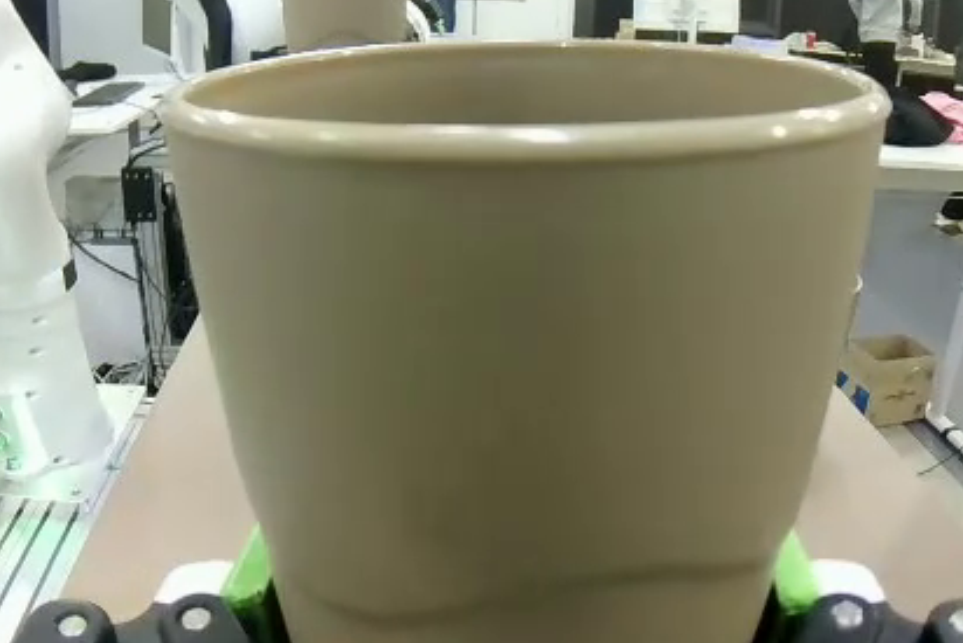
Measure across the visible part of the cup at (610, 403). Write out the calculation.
True size ≈ 5.9 cm
Edge pixels: (225, 401), (826, 405)
Apparent size = √((826 - 225)² + (405 - 401)²) = 601 px
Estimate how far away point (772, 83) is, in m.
0.099
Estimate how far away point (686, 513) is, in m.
0.073
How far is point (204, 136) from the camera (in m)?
0.066
